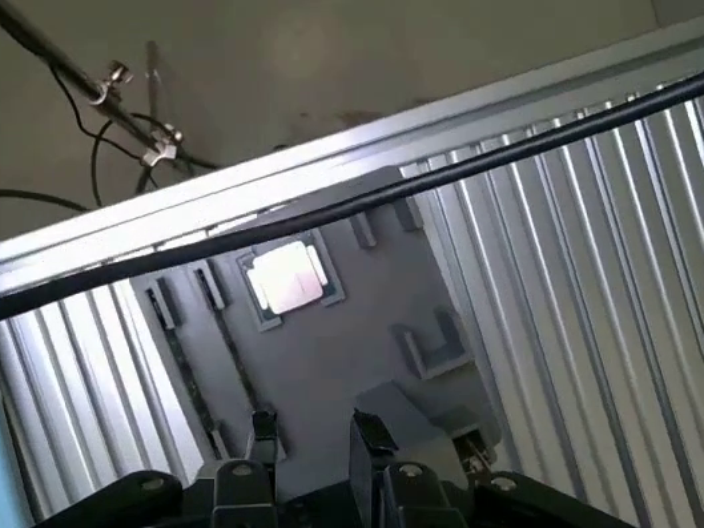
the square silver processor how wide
4.9 centimeters

